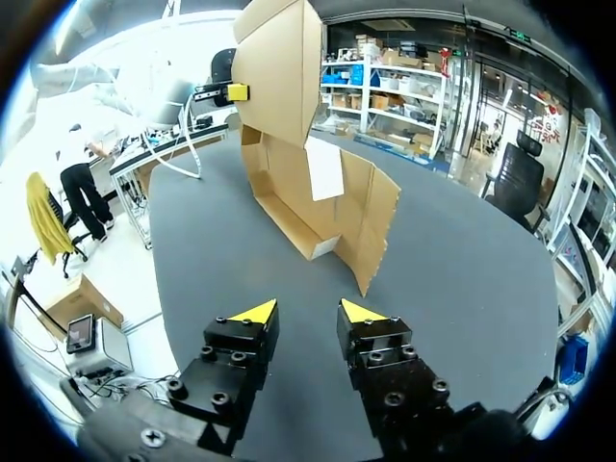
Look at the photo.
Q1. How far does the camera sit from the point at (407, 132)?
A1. 2.509 meters.

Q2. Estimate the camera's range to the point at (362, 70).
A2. 2.236 meters.

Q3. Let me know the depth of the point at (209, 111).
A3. 2.273 meters.

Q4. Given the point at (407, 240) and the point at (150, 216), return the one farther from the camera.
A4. The point at (150, 216).

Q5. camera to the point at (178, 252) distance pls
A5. 0.256 meters.

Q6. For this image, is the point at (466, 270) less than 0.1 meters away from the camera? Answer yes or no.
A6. No.

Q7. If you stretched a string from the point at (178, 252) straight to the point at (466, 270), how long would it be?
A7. 0.429 meters.

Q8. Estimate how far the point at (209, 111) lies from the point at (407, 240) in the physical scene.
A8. 3.083 meters.

